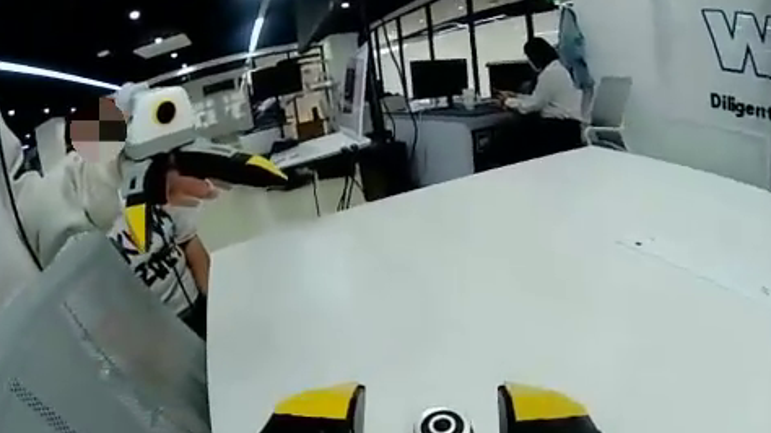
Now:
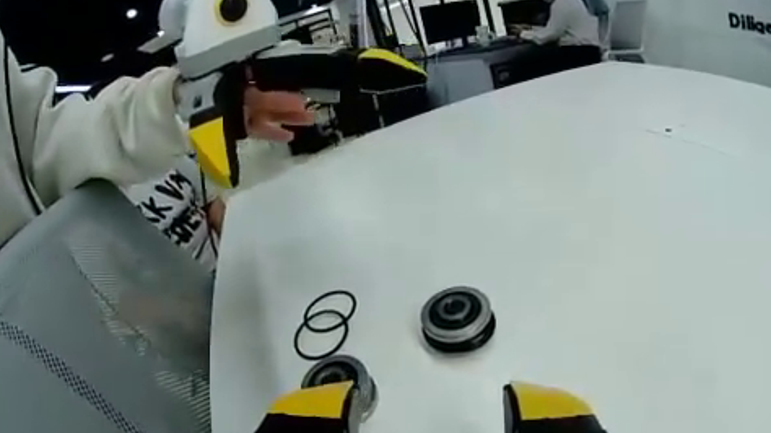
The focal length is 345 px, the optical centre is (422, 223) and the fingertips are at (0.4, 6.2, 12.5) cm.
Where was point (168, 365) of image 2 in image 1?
[160, 420]
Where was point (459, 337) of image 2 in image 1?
out of view
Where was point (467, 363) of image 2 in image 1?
out of view
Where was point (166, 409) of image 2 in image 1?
out of view
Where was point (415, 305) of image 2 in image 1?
[407, 415]
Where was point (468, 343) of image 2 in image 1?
out of view
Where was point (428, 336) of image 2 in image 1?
out of view
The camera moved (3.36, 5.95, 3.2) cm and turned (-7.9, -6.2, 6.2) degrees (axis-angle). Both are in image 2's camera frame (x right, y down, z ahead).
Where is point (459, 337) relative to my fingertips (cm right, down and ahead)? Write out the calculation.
In image 1: out of view, so can't triangulate
Estimated depth ≈ 18.0 cm
Right of the camera ≈ 2.0 cm
Down from the camera ≈ 6.2 cm
Offset = (right, down, depth) - fingertips = (2.0, 6.2, 18.0) - (0.4, 6.2, 12.5) = (1.6, 0.0, 5.5) cm
Between the fingers? no
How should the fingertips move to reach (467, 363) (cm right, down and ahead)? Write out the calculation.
In image 1: out of view, so can't triangulate
Estimated depth ≈ 18.0 cm
Right of the camera ≈ 2.5 cm
Down from the camera ≈ 7.8 cm
Offset = (right, down, depth) - fingertips = (2.5, 7.8, 18.0) - (0.4, 6.2, 12.5) = (2.1, 1.6, 5.5) cm
Between the fingers? no
